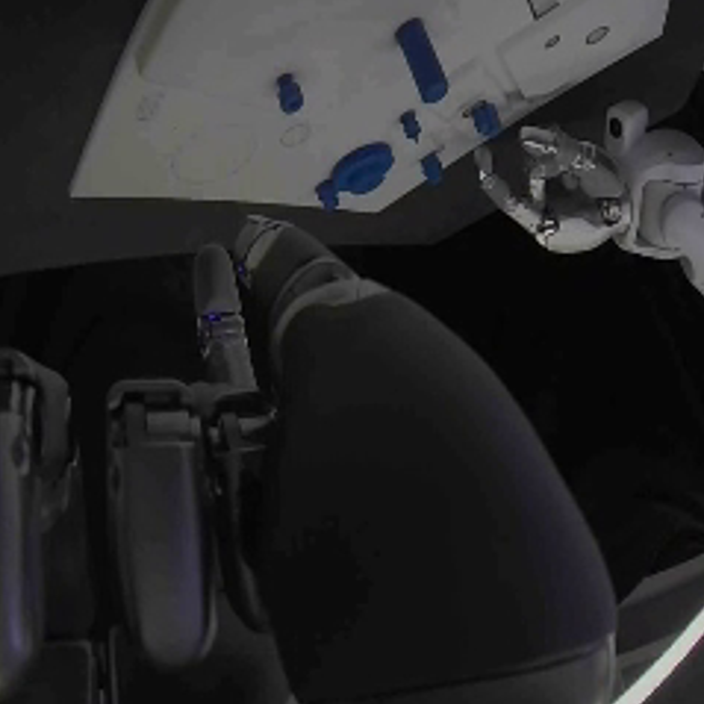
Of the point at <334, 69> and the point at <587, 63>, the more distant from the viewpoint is the point at <587, 63>.
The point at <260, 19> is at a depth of 5.9 inches.
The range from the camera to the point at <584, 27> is 9.6 inches.
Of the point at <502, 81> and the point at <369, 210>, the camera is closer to the point at <502, 81>.
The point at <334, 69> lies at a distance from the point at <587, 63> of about 10.7 inches.
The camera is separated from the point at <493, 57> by 10.5 inches.
